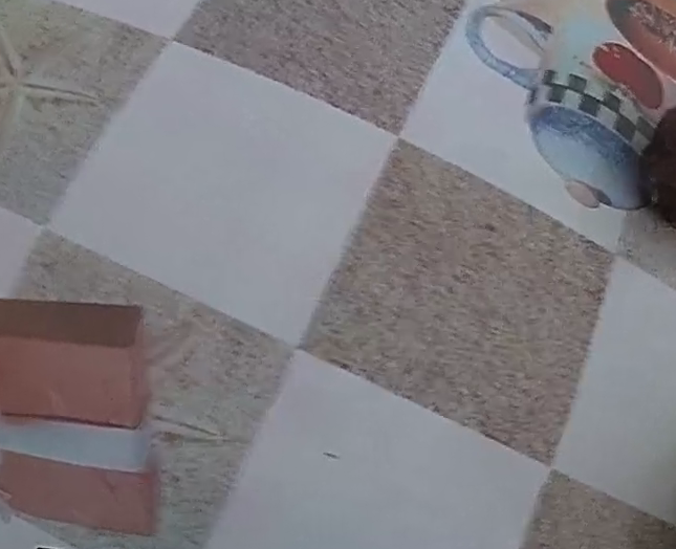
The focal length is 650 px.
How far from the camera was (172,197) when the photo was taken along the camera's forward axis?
0.484 feet

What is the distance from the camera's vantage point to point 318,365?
5.55 inches

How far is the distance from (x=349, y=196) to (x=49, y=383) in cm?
8.2

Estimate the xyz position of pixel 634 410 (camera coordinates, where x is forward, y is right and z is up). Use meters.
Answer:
(0.150, 0.076, -0.033)

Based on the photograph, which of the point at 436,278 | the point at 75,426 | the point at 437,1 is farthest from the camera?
the point at 437,1

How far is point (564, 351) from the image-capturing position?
0.152m

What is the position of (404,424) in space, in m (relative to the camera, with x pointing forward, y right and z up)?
(0.140, 0.015, -0.033)

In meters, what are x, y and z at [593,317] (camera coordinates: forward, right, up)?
(0.156, 0.065, -0.010)

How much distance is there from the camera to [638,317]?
15.9cm

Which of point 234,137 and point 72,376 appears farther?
point 234,137

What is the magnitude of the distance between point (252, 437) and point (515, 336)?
0.218 ft

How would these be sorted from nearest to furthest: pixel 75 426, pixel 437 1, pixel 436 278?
pixel 75 426, pixel 436 278, pixel 437 1

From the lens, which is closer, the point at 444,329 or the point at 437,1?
the point at 444,329

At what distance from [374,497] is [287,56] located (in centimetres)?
11.3

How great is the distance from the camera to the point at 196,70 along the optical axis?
159 millimetres

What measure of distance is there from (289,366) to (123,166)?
0.206 feet

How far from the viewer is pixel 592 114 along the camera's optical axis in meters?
0.175

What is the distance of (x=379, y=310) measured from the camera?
0.147 meters

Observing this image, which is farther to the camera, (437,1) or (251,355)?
(437,1)

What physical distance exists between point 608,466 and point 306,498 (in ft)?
0.247

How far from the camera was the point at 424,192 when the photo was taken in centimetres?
15.8

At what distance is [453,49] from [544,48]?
3.0 cm

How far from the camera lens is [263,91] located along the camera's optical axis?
0.160 meters
